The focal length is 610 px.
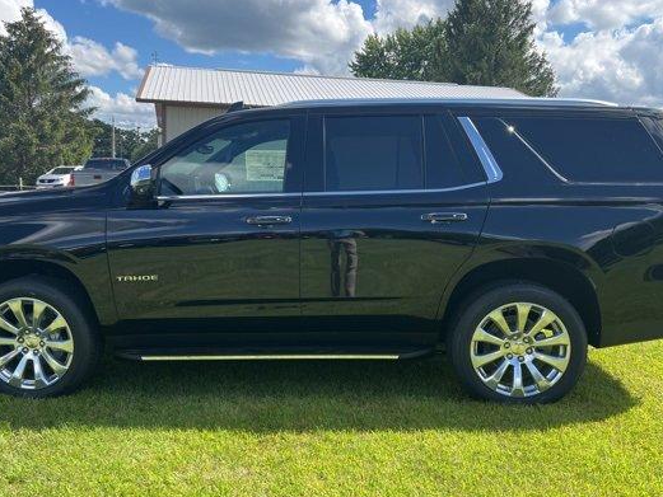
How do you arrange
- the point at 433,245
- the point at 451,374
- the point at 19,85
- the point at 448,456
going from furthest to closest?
the point at 19,85
the point at 451,374
the point at 433,245
the point at 448,456

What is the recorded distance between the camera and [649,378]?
4361 mm

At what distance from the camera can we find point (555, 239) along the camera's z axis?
372 centimetres

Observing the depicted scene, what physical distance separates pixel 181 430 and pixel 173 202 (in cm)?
137

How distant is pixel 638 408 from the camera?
12.5ft

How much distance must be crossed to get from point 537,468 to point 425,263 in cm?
131

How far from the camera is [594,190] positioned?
376 centimetres

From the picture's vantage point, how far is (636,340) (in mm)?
3877

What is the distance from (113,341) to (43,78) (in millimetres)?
39861

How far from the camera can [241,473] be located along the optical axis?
9.67 ft

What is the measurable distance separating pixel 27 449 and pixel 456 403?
2507 millimetres

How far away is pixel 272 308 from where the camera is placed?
149 inches

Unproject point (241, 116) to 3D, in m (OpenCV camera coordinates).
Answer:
(-0.59, -0.86, 3.94)

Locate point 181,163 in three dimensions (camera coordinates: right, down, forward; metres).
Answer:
(-0.95, -0.54, 3.84)

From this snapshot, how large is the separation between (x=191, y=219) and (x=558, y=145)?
7.68ft

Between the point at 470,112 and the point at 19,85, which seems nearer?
the point at 470,112

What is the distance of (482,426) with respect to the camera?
3.51 m

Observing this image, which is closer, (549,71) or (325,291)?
(325,291)

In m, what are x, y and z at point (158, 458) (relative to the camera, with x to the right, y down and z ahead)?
(-0.89, 1.08, 3.08)

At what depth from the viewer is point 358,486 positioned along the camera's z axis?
9.30ft

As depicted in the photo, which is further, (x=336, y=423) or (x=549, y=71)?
(x=549, y=71)

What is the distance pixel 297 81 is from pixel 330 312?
73.9 feet

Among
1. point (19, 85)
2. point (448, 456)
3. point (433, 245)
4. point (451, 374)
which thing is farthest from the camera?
point (19, 85)
